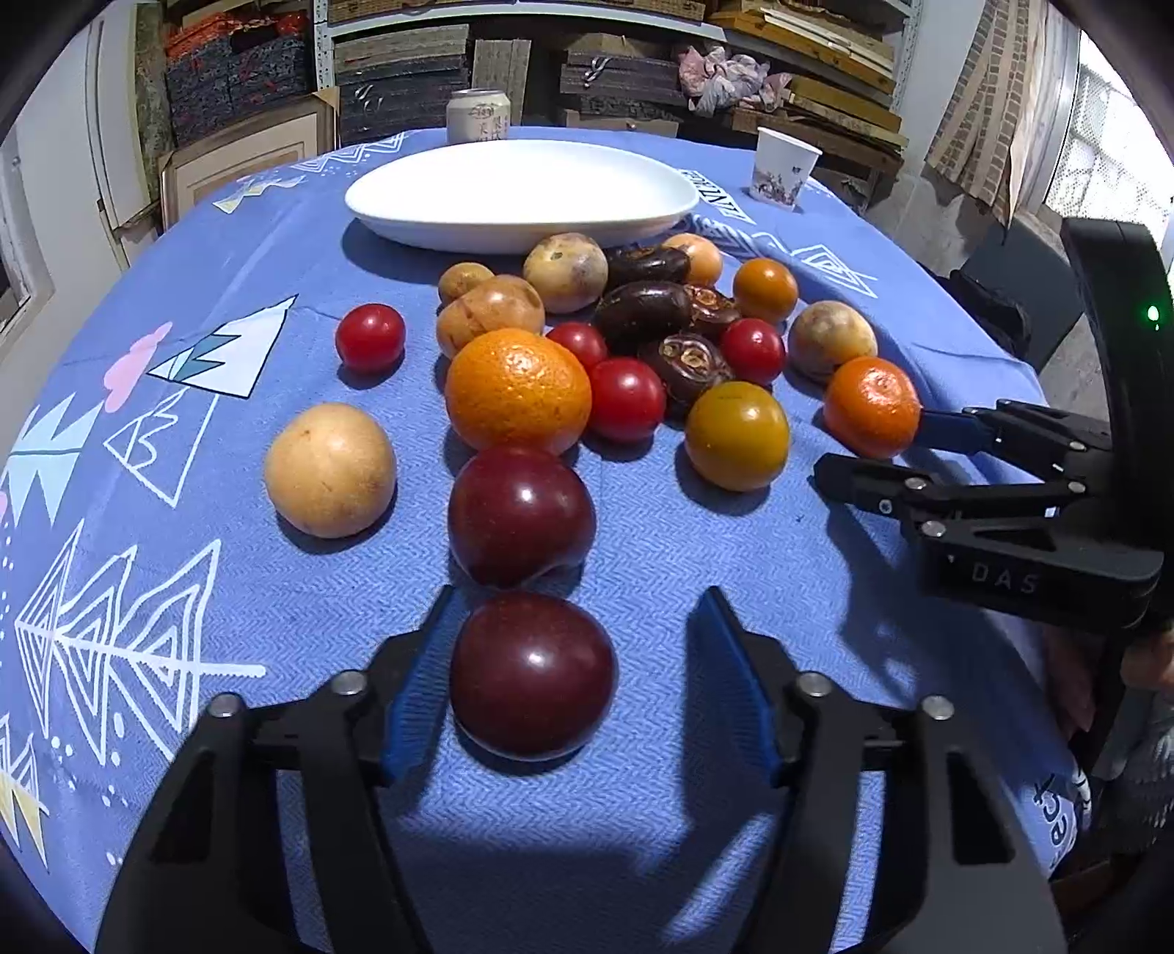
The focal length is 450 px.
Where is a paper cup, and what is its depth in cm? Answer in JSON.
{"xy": [784, 160], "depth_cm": 33.3}
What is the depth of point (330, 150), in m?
0.872
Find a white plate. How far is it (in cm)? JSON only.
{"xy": [499, 197], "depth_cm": 29.7}
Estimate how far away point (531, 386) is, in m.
0.128
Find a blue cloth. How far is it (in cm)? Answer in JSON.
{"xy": [564, 842], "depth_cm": 8.7}
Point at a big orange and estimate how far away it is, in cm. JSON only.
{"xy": [515, 389], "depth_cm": 12.7}
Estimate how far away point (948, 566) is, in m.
0.091
